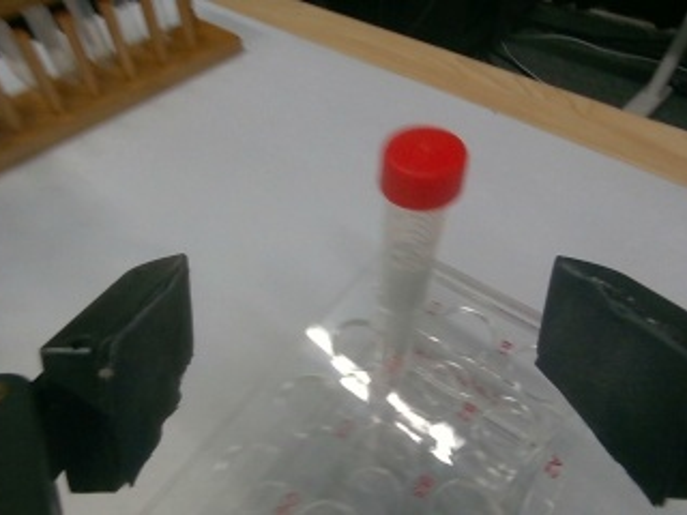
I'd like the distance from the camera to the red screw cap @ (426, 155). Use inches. 4.4 in from the camera.
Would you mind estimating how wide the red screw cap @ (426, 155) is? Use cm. It's about 1.9 cm across.
